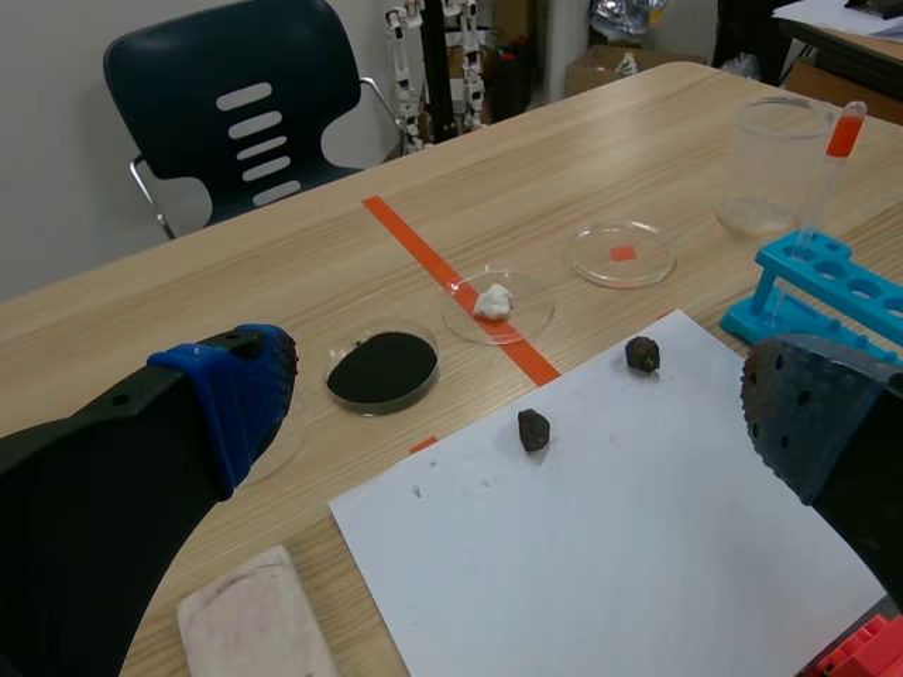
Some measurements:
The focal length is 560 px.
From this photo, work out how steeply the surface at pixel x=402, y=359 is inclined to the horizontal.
3°

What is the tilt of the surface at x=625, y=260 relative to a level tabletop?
0°

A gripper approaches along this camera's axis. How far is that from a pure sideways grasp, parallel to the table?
44°

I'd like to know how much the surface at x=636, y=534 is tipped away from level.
1°

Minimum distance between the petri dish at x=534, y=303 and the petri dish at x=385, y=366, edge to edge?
1.9 cm

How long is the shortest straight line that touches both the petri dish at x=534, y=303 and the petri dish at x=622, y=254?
3.6 cm

